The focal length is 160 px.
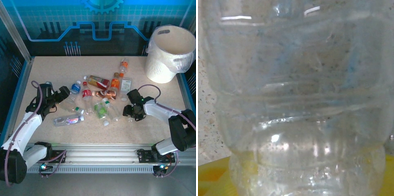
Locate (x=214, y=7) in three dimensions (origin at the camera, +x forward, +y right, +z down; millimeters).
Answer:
(97, -47, -53)

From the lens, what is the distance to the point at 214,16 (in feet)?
0.322

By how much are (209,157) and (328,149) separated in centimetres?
10.4

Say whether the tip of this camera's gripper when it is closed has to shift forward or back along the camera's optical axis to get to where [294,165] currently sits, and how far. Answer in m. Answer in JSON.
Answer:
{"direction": "back", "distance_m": 0.030}

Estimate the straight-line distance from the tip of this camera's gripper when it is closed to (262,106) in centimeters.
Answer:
4.2

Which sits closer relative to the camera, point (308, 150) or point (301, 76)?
point (308, 150)

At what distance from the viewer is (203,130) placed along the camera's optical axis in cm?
12.2

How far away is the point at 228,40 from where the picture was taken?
0.100m

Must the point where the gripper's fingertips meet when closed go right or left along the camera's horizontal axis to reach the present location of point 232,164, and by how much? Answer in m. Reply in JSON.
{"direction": "left", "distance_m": 0.037}

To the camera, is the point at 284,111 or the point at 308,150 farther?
the point at 284,111

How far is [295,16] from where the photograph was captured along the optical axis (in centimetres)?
8.7

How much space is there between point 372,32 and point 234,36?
7.8 centimetres

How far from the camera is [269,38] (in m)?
0.094

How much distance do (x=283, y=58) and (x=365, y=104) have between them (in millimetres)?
54

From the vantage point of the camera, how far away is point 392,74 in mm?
83

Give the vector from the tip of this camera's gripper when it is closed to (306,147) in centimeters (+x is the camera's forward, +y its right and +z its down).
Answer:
(-2.6, -0.4, -1.5)

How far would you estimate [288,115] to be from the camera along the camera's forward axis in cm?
9.1

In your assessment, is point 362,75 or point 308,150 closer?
point 308,150

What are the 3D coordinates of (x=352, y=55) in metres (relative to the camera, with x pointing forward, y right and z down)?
(0.085, 0.031, -0.023)

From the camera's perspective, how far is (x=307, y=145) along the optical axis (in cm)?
6.7

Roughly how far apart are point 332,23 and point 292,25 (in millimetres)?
22

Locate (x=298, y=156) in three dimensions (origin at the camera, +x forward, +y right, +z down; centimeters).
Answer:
(6.4, 0.1, 2.4)

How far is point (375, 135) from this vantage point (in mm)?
88

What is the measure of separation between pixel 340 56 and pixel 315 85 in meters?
0.021

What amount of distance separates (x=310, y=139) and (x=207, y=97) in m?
0.083
